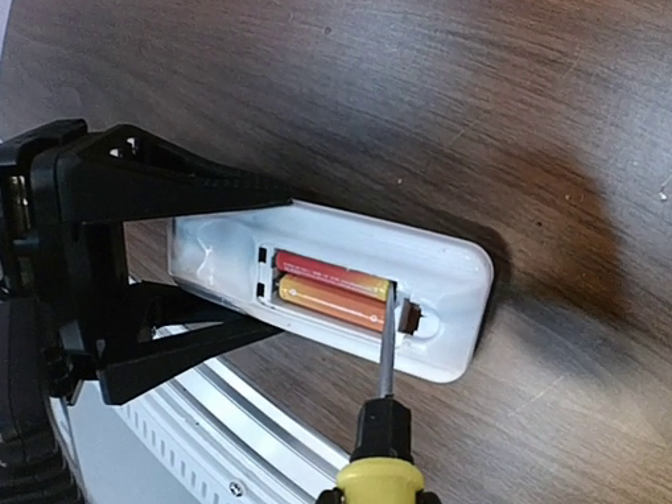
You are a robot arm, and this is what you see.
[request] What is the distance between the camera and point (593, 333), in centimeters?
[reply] 12.5
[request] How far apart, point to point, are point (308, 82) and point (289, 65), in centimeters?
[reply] 1.4
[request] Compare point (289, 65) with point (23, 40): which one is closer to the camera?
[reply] point (289, 65)
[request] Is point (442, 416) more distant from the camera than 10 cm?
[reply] Yes
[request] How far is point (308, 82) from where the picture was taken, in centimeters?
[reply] 17.2
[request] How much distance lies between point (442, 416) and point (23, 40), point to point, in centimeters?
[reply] 52.7
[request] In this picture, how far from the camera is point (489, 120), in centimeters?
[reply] 13.5
